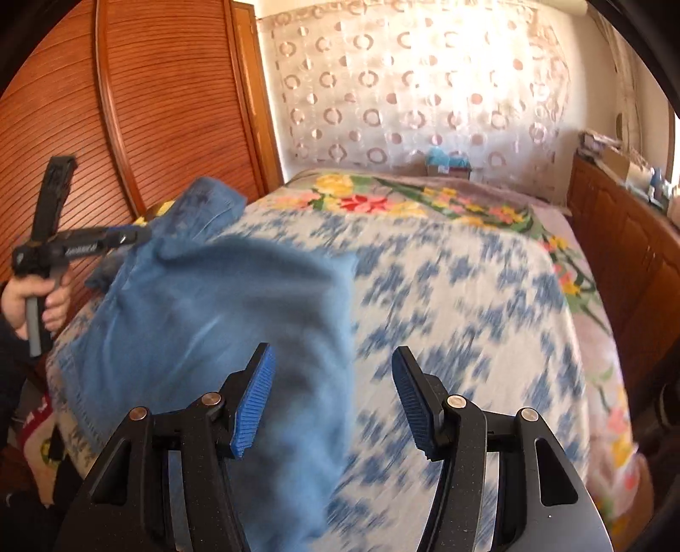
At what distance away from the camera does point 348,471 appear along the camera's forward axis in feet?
0.446

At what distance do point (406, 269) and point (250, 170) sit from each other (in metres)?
1.227

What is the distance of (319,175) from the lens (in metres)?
1.332

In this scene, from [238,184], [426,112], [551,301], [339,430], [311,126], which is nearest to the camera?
[339,430]

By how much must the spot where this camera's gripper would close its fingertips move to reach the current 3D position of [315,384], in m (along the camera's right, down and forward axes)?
(-0.012, 0.025, 0.020)

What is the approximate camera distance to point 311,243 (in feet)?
1.138

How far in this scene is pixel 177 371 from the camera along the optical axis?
16.3 centimetres

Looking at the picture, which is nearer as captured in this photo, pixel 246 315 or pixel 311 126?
pixel 246 315

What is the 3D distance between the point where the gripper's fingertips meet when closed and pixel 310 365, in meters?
0.037

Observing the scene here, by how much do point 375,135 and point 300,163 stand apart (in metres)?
0.740

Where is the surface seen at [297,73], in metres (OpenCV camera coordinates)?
(-0.281, -1.681, 1.612)

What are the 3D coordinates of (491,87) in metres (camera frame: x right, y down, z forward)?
(1.085, -1.321, 1.160)

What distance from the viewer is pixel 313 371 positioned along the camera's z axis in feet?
0.510

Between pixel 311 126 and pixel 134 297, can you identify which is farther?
pixel 311 126

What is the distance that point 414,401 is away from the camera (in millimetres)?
83

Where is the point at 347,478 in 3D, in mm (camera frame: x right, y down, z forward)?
(9, 125, 132)

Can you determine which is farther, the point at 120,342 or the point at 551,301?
the point at 551,301

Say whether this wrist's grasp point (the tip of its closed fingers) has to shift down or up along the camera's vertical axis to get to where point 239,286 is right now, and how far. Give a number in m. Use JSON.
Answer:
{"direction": "up", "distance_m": 0.032}

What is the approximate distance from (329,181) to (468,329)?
1.192 meters

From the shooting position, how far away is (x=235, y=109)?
102.0 cm

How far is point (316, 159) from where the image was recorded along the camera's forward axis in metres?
2.090

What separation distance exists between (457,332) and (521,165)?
1.926 m

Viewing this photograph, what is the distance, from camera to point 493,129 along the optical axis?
1.355 meters

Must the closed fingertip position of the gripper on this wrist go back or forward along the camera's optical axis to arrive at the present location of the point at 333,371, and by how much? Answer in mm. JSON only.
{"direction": "forward", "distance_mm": 29}

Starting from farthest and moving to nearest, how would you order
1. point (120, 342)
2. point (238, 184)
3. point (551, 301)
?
1. point (238, 184)
2. point (551, 301)
3. point (120, 342)

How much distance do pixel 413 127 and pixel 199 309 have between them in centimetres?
195.7

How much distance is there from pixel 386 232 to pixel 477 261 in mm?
126
